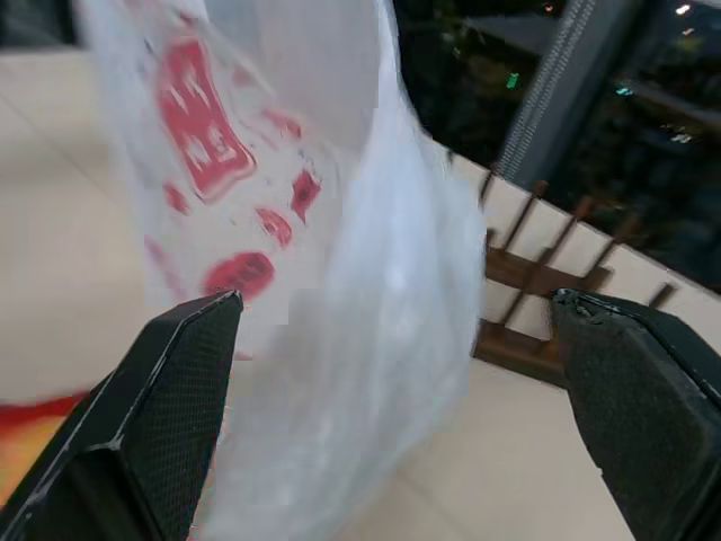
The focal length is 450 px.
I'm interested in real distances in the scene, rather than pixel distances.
Q: Distance from the spot at [576, 53] to the spot at [690, 214]? Use a full sentence.
A: The actual distance between the spot at [690, 214] and the spot at [576, 53] is close to 0.384 metres.
Q: The spot at [602, 104] and the spot at [172, 451]: distance? Use a full sentence.
A: The spot at [602, 104] and the spot at [172, 451] are 0.935 metres apart.
Q: How far does the spot at [690, 214] lie from the point of view of this shot? Use a full sentence.
A: In this image, the depth of the spot at [690, 214] is roughly 0.842 metres.
